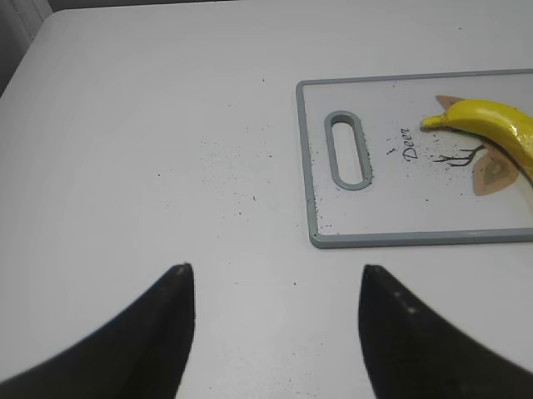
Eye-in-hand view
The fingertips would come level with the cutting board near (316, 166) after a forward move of 301mm.
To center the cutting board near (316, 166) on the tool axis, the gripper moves 45mm to the right and 55mm down.
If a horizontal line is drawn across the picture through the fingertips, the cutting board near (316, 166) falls above it.
